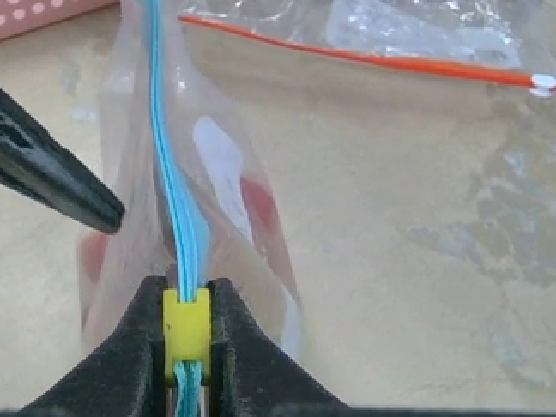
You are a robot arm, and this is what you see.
1. Pixel (393,381) and pixel (357,64): which of them is farther from the lens?
pixel (357,64)
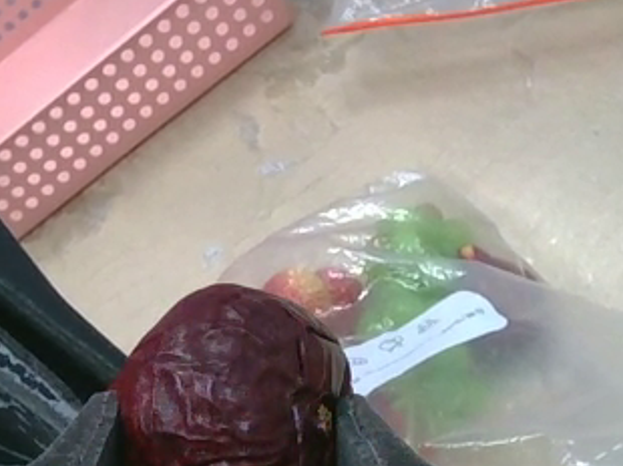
2. Pixel (427,111) and pixel (384,330): which of them is farther from the lens?
pixel (427,111)
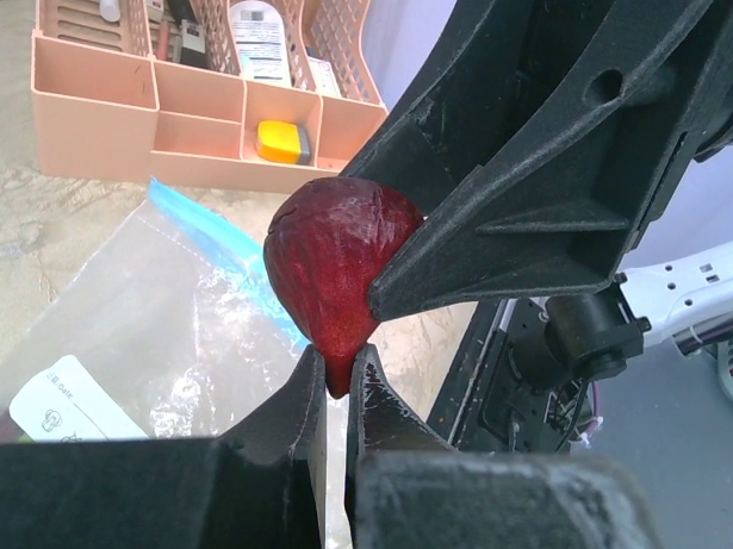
3. Pixel (339,247) and pixel (666,305): which of them is farther from the lens?
pixel (666,305)
